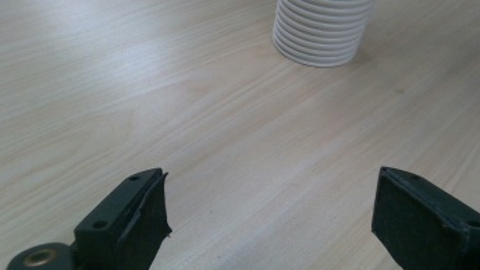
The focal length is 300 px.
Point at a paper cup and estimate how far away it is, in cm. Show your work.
Location: (319, 27)
Edges: (273, 33), (362, 33)
Span in pixels = 362 - 273 = 89 px
Physical span ≈ 6.9 cm
Depth = focal length × physical span / span in pixels = 300 × 6.9 / 89 = 23.3 cm
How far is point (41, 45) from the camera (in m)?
0.239
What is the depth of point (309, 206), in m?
0.167
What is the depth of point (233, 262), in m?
0.147
